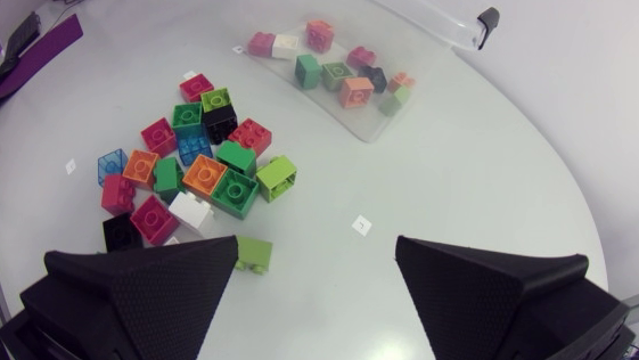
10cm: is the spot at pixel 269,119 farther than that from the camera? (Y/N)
Y

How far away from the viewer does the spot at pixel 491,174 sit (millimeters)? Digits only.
312

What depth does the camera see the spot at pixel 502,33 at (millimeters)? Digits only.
364

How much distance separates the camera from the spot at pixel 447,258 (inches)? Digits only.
3

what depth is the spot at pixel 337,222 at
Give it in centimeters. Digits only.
24

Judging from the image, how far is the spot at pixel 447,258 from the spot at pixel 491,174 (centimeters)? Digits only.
31

